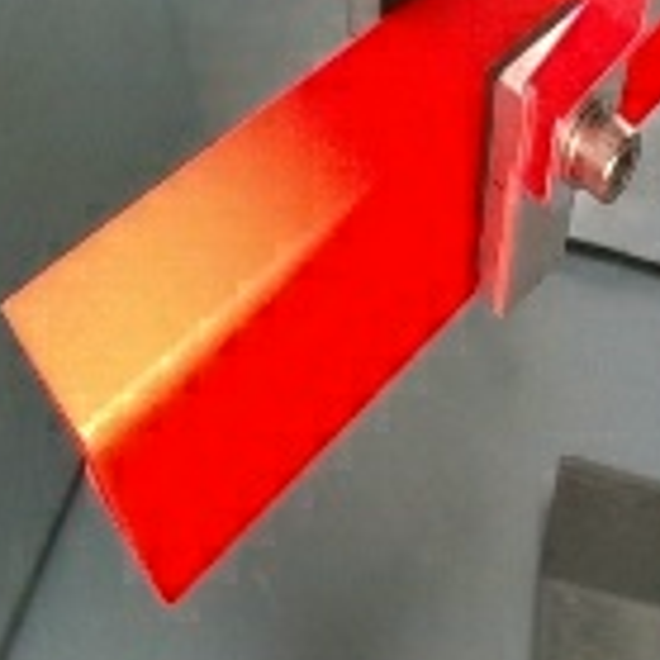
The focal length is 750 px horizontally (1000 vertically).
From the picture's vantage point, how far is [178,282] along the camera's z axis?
0.113 m

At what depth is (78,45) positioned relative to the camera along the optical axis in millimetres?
374

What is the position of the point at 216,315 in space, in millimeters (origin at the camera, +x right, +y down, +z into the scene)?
(-16, -1, 110)

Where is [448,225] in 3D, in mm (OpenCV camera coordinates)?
(22, -15, 139)

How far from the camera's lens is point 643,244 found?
384 mm

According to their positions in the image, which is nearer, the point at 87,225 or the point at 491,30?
the point at 491,30

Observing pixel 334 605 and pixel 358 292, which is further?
pixel 334 605

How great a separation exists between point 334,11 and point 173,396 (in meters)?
0.328

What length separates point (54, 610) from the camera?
315mm

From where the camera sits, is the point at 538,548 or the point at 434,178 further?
the point at 538,548

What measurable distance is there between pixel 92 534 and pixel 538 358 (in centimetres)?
21.7

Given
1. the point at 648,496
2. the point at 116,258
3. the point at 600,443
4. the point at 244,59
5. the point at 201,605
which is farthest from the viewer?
the point at 244,59

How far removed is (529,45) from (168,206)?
66 millimetres

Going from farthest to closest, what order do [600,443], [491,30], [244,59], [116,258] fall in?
[244,59] → [600,443] → [491,30] → [116,258]

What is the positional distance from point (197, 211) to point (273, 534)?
0.223 metres

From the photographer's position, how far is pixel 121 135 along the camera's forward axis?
0.384 metres

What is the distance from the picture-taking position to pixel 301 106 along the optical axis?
13.0cm

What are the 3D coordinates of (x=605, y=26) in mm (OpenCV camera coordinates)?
(48, -40, 126)

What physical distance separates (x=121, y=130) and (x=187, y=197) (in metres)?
0.280

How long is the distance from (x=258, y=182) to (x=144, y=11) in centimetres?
31.9

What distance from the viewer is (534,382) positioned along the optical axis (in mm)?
361

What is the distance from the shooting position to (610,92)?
0.417ft

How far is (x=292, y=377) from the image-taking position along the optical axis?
0.124 m
